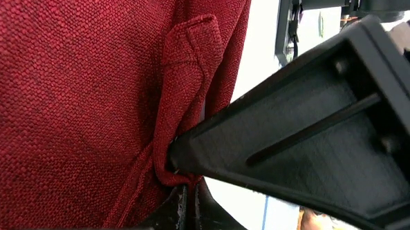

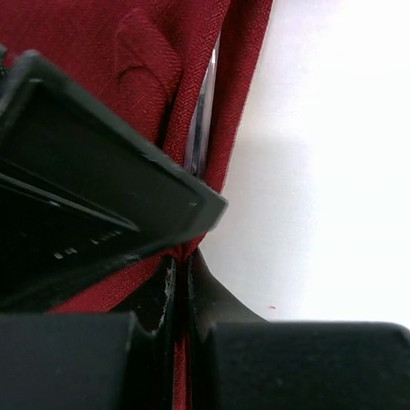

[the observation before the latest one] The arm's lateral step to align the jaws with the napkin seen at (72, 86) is 1.4 in to the left.
